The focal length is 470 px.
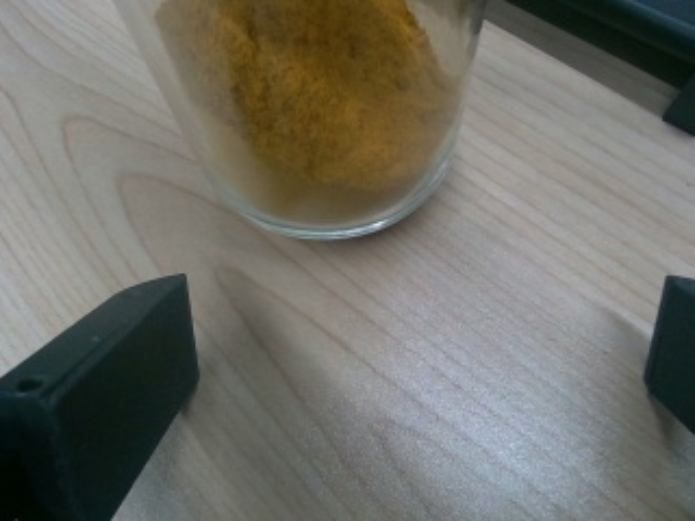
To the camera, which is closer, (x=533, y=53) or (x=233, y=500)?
(x=233, y=500)

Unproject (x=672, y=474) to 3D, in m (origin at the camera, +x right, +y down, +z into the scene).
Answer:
(0.060, 0.040, 0.083)

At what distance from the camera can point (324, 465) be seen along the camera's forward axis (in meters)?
0.088

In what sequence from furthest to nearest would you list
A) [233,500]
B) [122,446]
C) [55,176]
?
[55,176] > [233,500] > [122,446]

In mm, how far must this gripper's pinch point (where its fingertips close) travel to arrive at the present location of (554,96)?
68

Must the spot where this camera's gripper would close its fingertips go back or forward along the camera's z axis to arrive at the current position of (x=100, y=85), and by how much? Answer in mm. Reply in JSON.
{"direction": "forward", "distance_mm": 26}

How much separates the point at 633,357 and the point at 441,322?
0.040m

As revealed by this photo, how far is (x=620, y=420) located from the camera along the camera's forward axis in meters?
0.088

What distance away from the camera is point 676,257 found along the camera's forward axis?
103 millimetres

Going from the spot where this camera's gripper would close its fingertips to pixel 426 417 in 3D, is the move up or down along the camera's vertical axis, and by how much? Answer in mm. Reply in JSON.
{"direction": "down", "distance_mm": 24}

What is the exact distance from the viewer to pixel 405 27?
0.064m

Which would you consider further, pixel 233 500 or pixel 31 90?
pixel 31 90

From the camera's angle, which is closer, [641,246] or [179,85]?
[179,85]

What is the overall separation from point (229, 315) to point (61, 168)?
63 millimetres

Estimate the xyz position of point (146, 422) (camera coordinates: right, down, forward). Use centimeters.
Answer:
(-2.9, 2.4, 7.0)

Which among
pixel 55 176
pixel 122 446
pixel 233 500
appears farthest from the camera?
pixel 55 176

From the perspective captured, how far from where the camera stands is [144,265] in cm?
11.0

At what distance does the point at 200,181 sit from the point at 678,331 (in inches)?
4.18

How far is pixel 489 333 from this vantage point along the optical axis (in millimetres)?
98

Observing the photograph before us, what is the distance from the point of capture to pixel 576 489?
0.083 metres

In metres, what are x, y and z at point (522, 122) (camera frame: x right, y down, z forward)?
(0.047, -0.037, 0.123)

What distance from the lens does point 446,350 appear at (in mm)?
97

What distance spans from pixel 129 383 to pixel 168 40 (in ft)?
0.156

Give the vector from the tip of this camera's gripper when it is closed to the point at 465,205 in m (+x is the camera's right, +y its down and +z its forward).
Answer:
(0.013, -0.020, 0.001)

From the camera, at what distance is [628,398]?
3.54 inches

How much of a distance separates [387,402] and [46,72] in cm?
13.4
